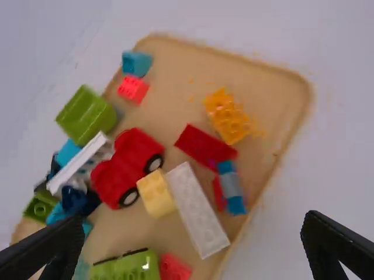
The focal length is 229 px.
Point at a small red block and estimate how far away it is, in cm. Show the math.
Position in the image: (134, 88)
Edges: (121, 83), (145, 94)
Size in pixels = sqrt((145 - 121)^2 + (94 - 83)^2) = 26 px
Actual size: about 3.7 cm
Depth = focal length * actual size / size in pixels = 229 * 3.7 / 26 = 32.6 cm
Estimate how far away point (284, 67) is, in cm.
26.1
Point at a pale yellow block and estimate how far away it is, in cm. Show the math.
Position in the image: (155, 193)
Edges: (147, 174), (165, 215)
Size in pixels = sqrt((165 - 147)^2 + (215 - 174)^2) = 45 px
Actual size: about 4.9 cm
Depth = focal length * actual size / size in pixels = 229 * 4.9 / 45 = 24.9 cm
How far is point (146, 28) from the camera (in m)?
0.374
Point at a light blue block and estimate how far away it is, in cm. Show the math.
Position in the image: (137, 64)
Edges: (121, 61), (150, 66)
Size in pixels = sqrt((150 - 121)^2 + (66 - 61)^2) = 29 px
Actual size: about 4.3 cm
Depth = focal length * actual size / size in pixels = 229 * 4.3 / 29 = 34.0 cm
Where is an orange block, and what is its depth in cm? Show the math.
Position in the image: (227, 117)
Edges: (213, 128), (243, 108)
Size in pixels = sqrt((243 - 213)^2 + (128 - 108)^2) = 36 px
Actual size: about 3.9 cm
Depth = focal length * actual size / size in pixels = 229 * 3.9 / 36 = 24.8 cm
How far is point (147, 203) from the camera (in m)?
0.251
